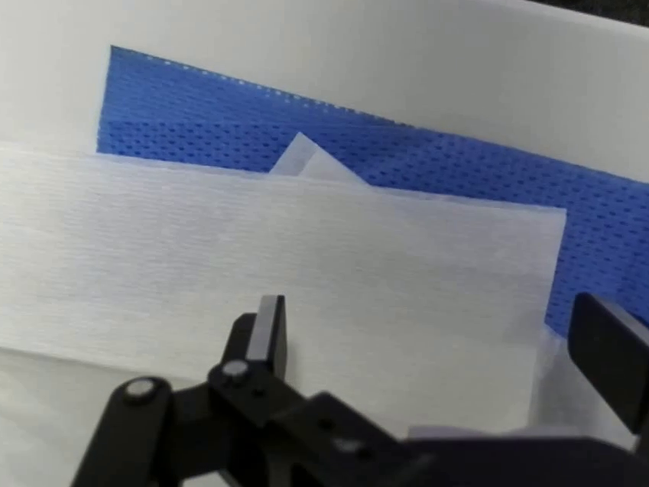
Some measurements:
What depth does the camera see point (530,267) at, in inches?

about 6.4 in

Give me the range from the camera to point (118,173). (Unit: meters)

about 0.183 m

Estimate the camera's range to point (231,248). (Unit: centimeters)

about 18.1 cm

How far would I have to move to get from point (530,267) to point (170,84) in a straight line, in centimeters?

about 13.7 cm

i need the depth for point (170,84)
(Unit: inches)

about 7.3 in

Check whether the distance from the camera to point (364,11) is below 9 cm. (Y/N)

N

